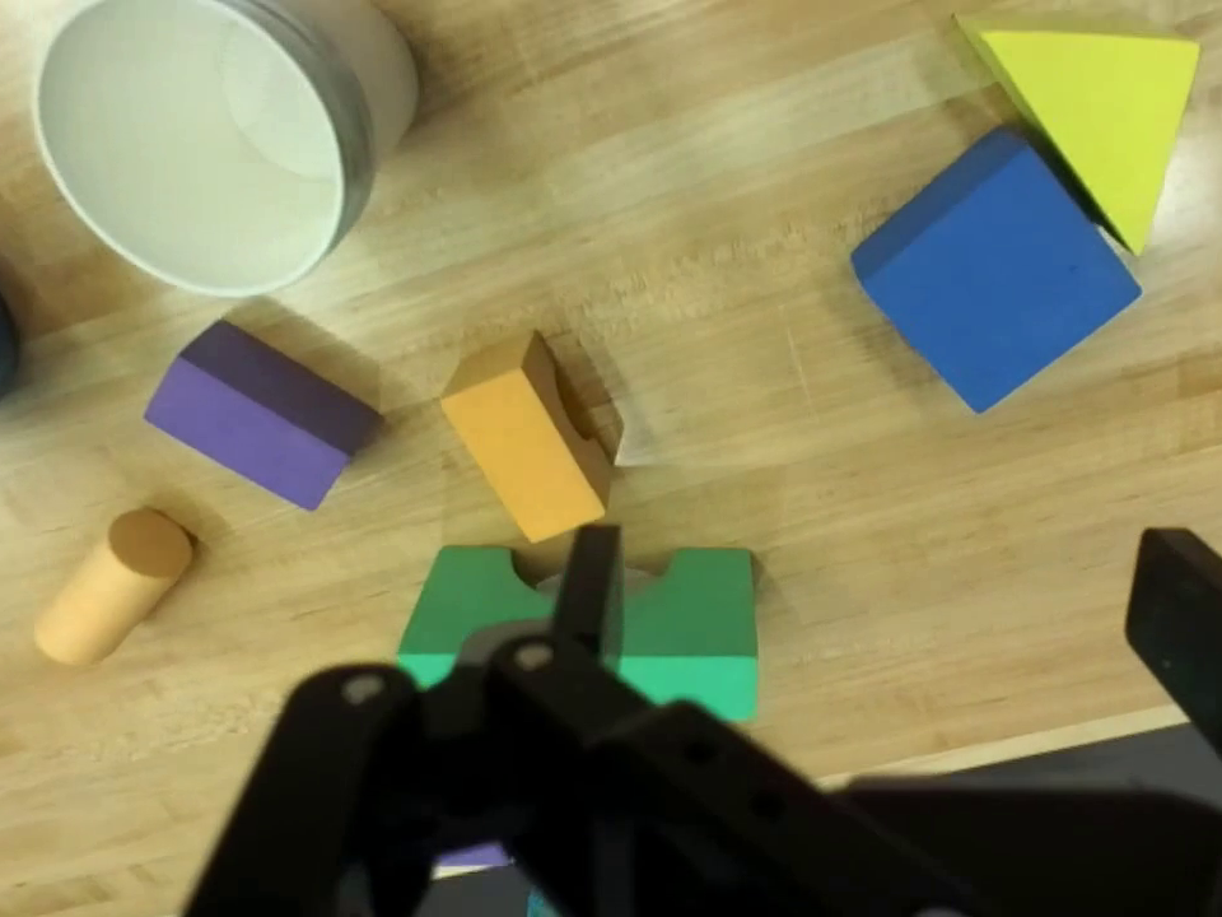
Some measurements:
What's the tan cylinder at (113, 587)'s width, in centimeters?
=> 3.7 cm
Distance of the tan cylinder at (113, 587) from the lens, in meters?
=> 0.425 m
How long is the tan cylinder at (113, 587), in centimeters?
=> 8.6 cm
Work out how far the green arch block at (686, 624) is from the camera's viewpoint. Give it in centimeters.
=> 40.8 cm
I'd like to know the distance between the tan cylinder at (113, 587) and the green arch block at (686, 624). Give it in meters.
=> 0.262 m
